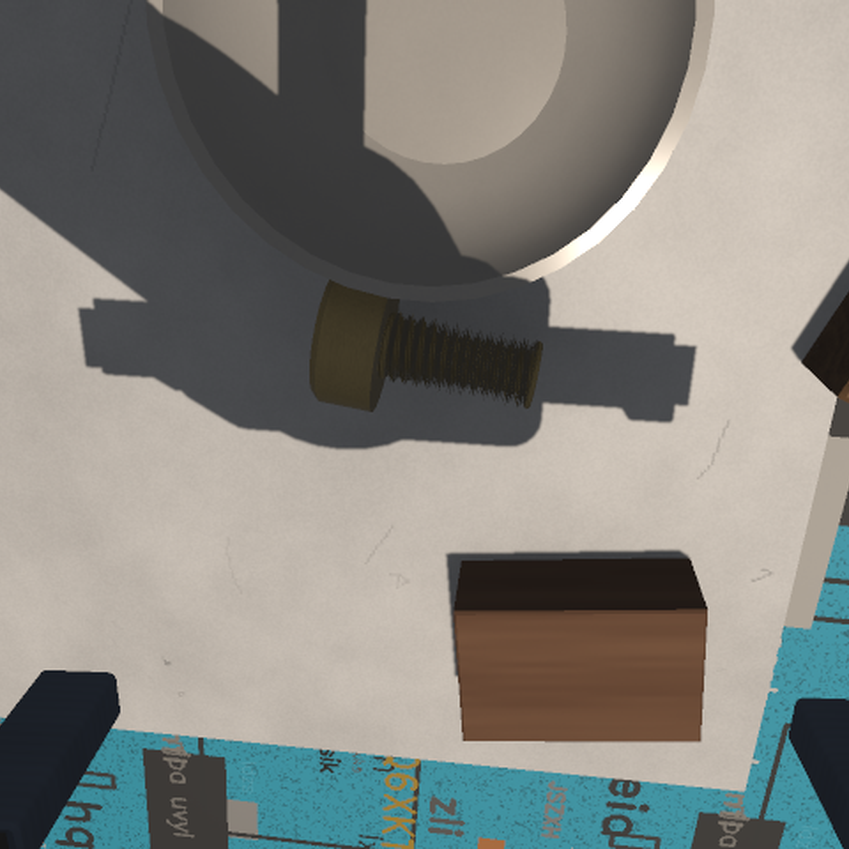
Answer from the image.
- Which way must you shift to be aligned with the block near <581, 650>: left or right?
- My answer: right.
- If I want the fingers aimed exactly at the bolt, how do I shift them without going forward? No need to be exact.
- Shift 1 centimeter left and 3 centimeters up.
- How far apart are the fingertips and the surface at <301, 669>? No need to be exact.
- 13 centimeters away.
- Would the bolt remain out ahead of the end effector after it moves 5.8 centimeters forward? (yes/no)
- yes
